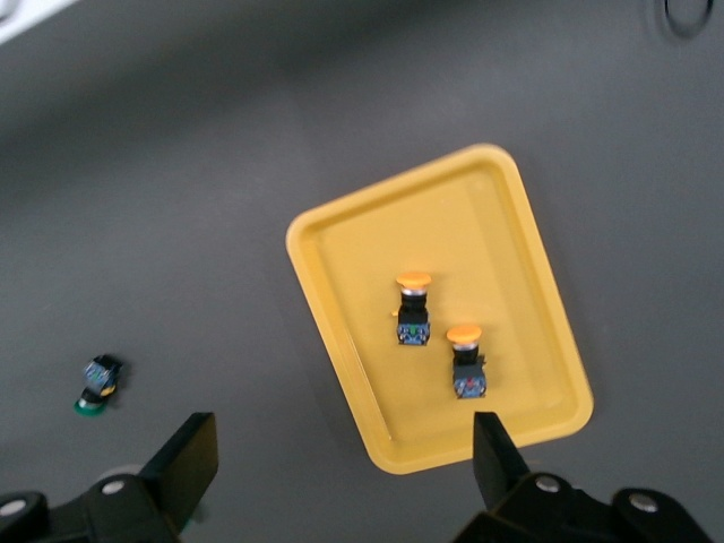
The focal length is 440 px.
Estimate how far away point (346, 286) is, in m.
0.523
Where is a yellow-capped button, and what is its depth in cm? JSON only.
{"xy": [466, 334], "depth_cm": 49.5}
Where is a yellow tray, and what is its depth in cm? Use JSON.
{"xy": [450, 220], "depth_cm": 48.8}
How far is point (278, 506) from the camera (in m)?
0.601
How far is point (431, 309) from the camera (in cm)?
51.2
